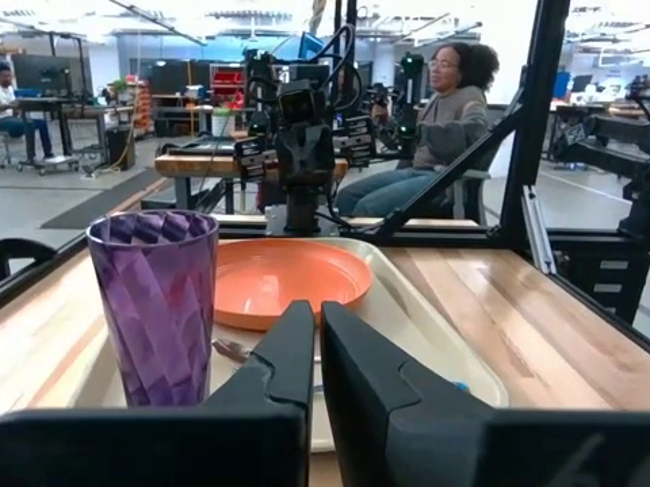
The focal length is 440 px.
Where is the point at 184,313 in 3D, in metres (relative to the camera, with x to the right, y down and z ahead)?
(-0.093, 0.046, 0.281)

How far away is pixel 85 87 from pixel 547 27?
5.690 meters

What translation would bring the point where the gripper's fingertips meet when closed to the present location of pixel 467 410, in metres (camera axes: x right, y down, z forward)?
(0.019, 0.002, -0.051)

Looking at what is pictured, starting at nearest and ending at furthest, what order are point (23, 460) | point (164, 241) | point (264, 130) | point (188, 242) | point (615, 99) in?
point (23, 460)
point (188, 242)
point (164, 241)
point (264, 130)
point (615, 99)

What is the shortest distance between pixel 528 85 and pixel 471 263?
0.945 feet

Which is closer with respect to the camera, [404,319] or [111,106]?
[404,319]

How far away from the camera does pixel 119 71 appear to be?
519.1 centimetres

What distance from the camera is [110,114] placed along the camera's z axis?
5.222 metres

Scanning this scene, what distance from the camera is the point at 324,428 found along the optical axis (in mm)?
339

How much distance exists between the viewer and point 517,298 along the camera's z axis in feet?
1.973

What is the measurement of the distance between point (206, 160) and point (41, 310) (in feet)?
4.185

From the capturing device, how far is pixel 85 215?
3.606m

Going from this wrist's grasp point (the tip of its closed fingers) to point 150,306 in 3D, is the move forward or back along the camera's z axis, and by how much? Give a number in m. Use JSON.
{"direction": "forward", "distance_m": 0.161}

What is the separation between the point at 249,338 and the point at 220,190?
7.222 feet

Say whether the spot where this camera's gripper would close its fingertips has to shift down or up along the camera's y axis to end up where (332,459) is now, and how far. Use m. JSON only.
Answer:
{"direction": "down", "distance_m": 0.130}

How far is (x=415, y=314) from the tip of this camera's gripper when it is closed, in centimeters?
42.2

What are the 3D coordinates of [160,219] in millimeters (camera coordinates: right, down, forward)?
(-123, -18, 319)

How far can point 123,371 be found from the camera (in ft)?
0.955

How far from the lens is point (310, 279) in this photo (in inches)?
22.87

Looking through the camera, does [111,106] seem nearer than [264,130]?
No

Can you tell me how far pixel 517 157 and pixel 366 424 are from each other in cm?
75.8

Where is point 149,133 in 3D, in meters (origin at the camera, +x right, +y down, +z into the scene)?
(-2.257, -1.420, 5.455)

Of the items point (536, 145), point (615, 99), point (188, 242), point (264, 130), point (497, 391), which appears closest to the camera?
point (188, 242)

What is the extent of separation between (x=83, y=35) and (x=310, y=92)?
578.4 cm

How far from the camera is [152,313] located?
273mm

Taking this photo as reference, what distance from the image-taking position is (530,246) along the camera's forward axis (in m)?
0.742

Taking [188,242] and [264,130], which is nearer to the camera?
[188,242]
